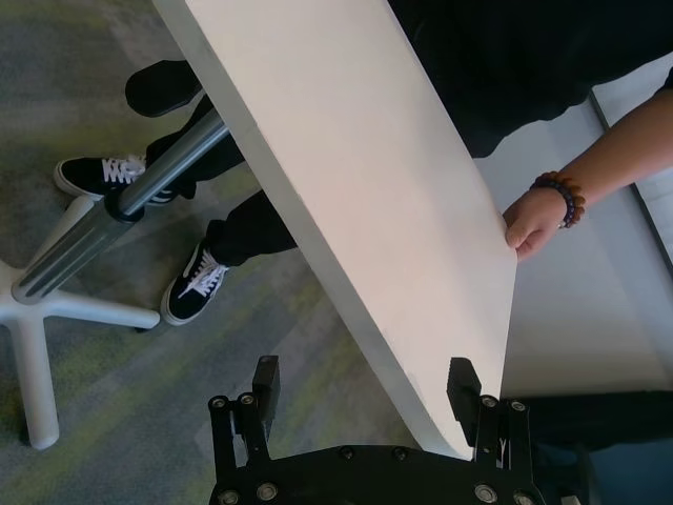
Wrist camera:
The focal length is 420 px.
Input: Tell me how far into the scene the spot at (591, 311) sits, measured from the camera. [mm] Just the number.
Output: 1383
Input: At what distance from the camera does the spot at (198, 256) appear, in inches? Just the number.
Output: 41.4
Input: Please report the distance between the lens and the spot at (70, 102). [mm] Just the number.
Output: 1009
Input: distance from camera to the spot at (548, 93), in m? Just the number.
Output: 0.572
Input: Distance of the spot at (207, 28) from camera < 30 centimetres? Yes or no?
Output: yes
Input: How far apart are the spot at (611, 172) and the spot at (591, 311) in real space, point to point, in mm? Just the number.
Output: 1045
